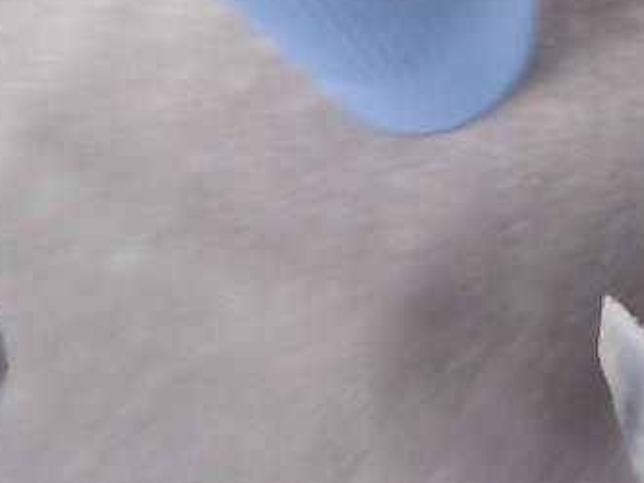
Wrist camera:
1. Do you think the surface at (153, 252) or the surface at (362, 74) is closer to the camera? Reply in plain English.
The surface at (362, 74) is in front.
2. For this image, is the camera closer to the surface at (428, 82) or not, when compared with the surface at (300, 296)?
Yep.
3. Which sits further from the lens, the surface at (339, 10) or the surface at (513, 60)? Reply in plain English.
The surface at (513, 60) is the more distant one.
